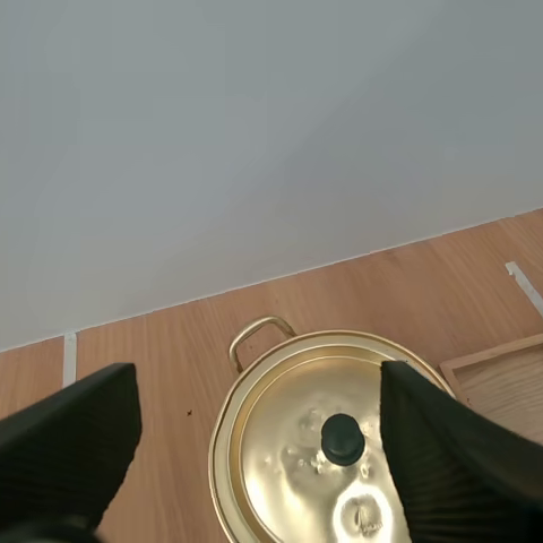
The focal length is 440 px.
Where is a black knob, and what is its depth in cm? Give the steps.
Pixel: (343, 437)
Endpoints: (321, 447), (362, 433)
Size in the image = √((362 − 321)² + (447 − 433)²) = 43 px
Real size ≈ 2.6 cm
Depth = focal length × real size ÷ size in the image = 440 × 2.6 ÷ 43 = 26.6 cm
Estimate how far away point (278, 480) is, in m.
0.278
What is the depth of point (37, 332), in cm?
43.0
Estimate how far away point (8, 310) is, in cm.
39.7
